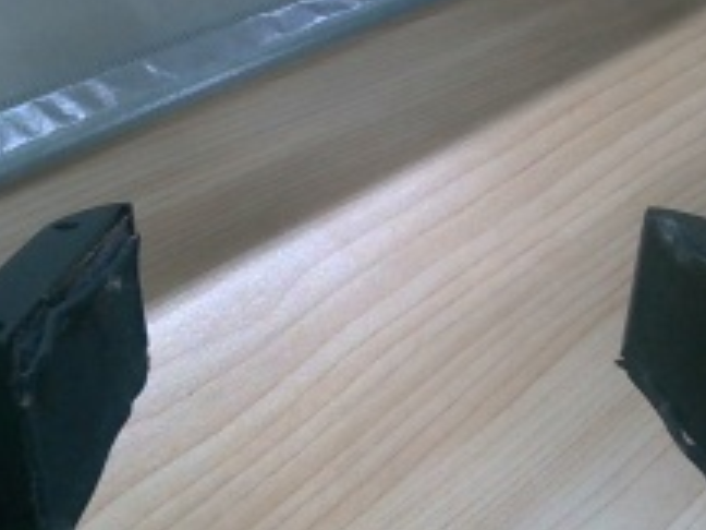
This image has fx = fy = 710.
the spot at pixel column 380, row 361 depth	23.3cm
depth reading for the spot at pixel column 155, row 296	21.8cm
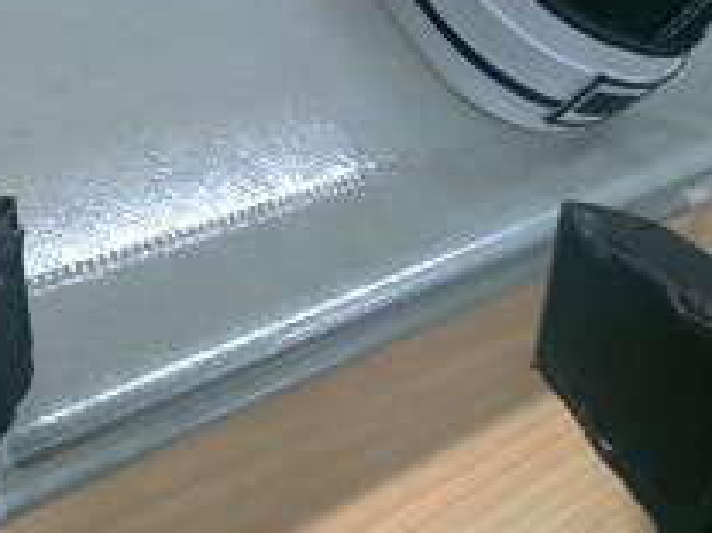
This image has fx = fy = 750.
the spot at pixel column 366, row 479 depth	34.3cm
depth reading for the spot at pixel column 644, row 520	40.1cm
